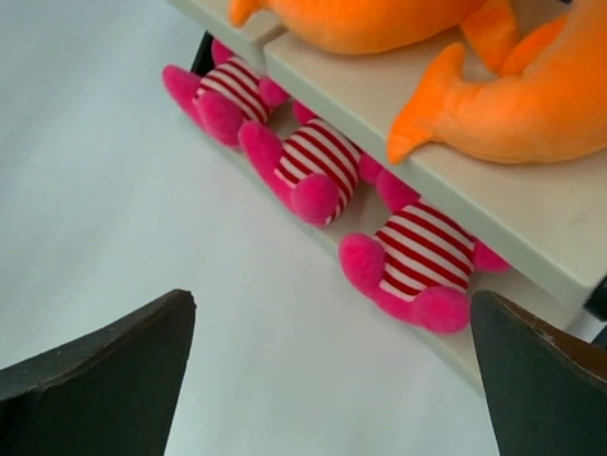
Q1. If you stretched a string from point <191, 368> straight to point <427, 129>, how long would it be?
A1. 319 mm

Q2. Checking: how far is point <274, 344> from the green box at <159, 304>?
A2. not in this picture

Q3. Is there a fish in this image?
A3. yep

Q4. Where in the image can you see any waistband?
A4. can't see any waistband

